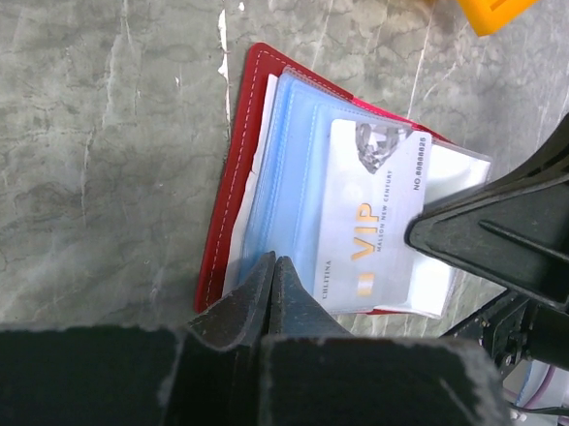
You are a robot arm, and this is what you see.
In this image, the depth of the spot at pixel <289, 145> is roughly 14.9 cm.
Comparing how far the spot at pixel <370, 331> and the spot at pixel <353, 112> are from the camera, the nearer is the spot at pixel <353, 112>.
The distance of the spot at pixel <370, 331> from the spot at pixel <552, 229> is about 10.7 cm.
Looking through the camera, the spot at pixel <183, 282> is about 13.7 cm away.
